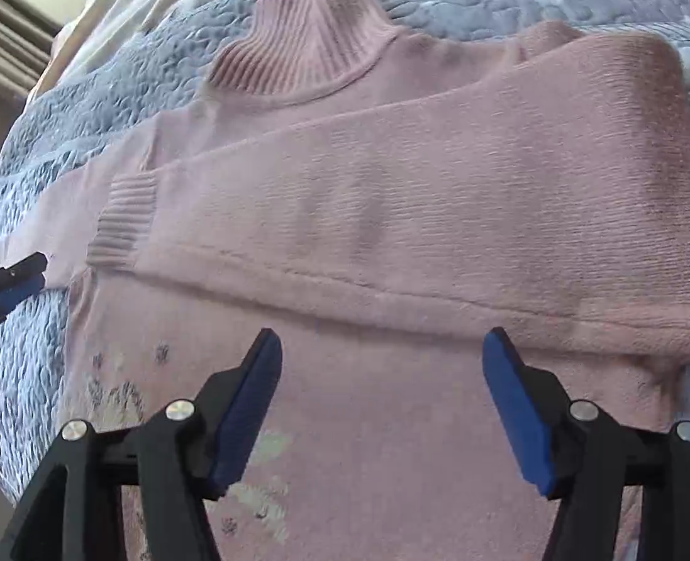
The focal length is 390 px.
Q: Out of pixel (539, 404) and the pink sweater at (382, 425), which one is the farther away?
A: The pink sweater at (382, 425)
Q: Out of pixel (554, 365) and pixel (139, 230), which one is the farther away?
A: Pixel (139, 230)
Q: Out of pixel (264, 107) and pixel (363, 164), which one is the farther away?
A: Pixel (264, 107)
Q: Out of pixel (308, 172) and pixel (197, 119), which one is the farther away?
A: Pixel (197, 119)
Q: Say how far pixel (197, 119) is from the pink sweater at (382, 425).
A: 28.3cm
